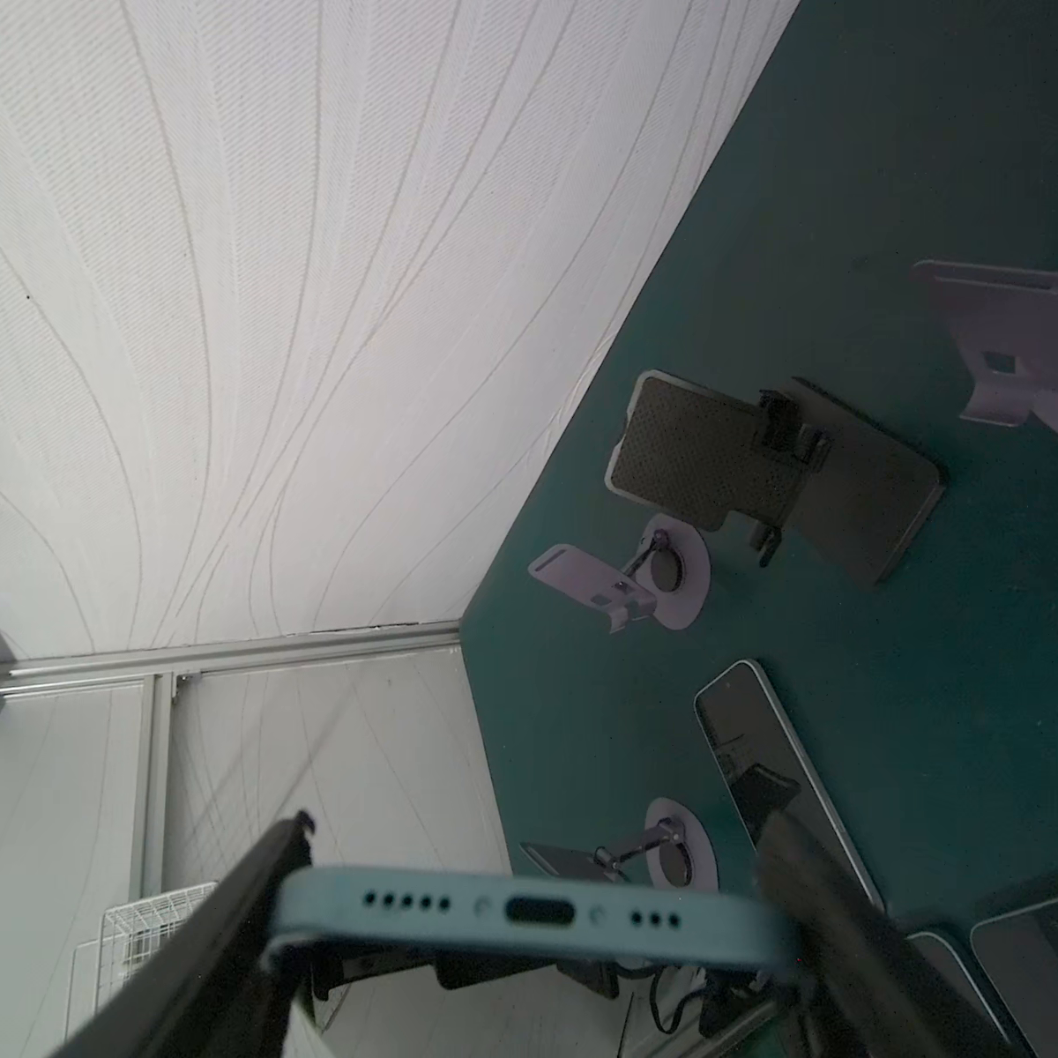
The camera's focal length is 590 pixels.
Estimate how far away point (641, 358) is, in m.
0.50
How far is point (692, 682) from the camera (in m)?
0.45
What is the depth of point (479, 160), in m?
0.40
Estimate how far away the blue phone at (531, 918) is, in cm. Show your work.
Real size ≈ 6.4 cm
Edge pixels: (275, 910), (797, 928)
Size in the image = √((797 − 275)² + (928 − 910)²) = 522 px
Distance from the camera = focal length × real size / size in the image = 590 × 6.4 / 522 = 7.2 cm
